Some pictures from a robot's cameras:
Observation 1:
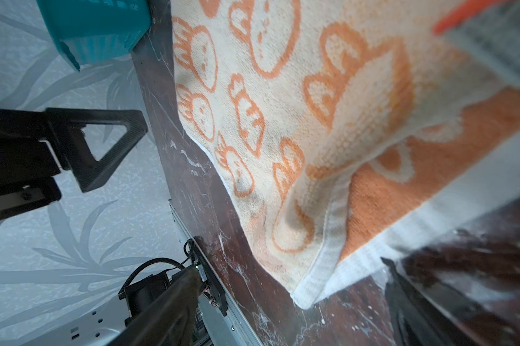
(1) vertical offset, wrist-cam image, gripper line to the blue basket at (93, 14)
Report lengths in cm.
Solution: Roughly 12.2 cm up.
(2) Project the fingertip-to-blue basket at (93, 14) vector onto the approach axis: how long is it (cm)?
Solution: 22.8 cm forward.
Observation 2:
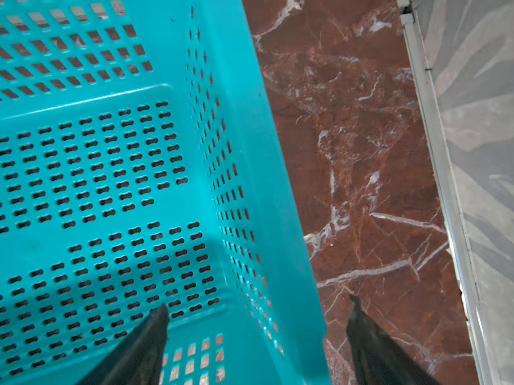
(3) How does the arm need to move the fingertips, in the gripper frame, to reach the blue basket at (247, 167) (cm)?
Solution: The blue basket at (247, 167) is 0.1 cm left, 6.1 cm up and 1.0 cm forward.
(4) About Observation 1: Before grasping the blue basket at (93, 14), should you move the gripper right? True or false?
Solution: false
